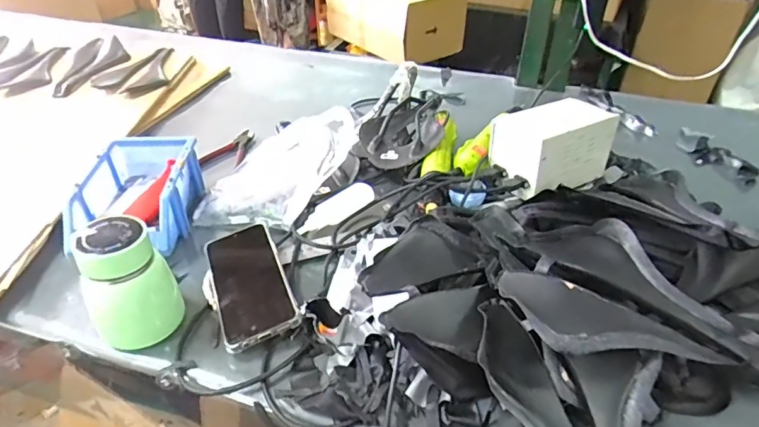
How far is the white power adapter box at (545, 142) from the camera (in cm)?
67.7
